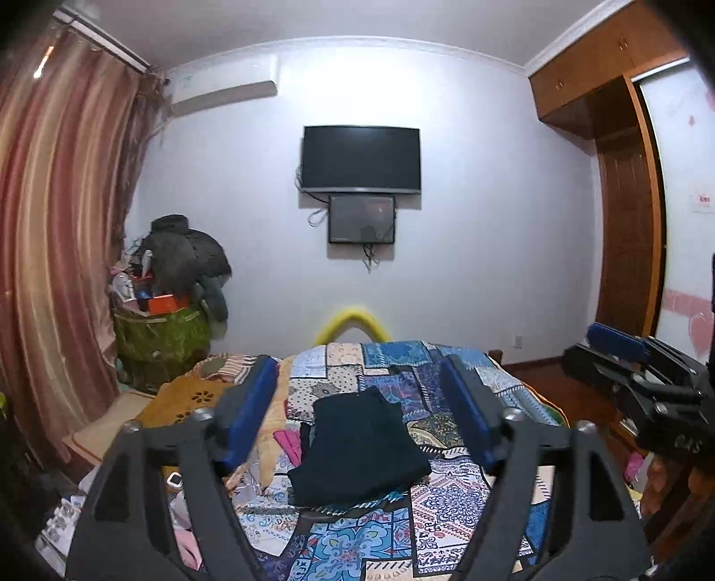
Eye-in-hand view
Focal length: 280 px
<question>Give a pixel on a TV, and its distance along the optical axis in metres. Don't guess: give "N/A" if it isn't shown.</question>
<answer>(362, 159), 1.46 m</answer>
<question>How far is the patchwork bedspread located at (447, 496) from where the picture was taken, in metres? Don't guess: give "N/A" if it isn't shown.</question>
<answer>Approx. 0.36 m.</answer>
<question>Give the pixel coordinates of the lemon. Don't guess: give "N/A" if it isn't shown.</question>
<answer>N/A</answer>
